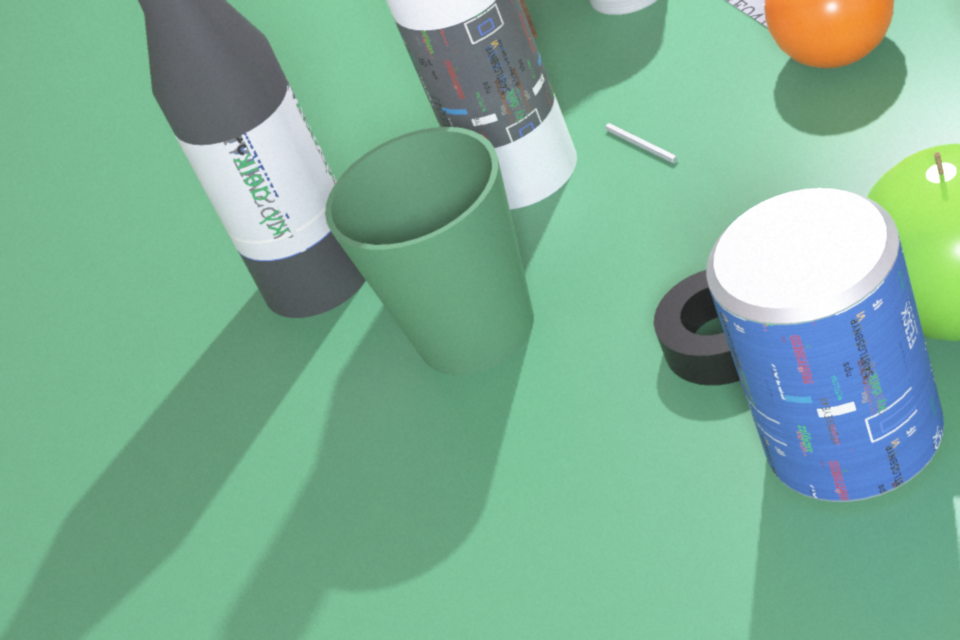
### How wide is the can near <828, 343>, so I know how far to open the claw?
7.2 centimetres

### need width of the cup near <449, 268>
7.2 centimetres

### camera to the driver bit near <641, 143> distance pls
100.2 centimetres

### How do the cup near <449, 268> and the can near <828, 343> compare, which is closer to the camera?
the can

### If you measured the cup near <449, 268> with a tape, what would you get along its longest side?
11.4 centimetres

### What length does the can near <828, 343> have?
12.7 centimetres

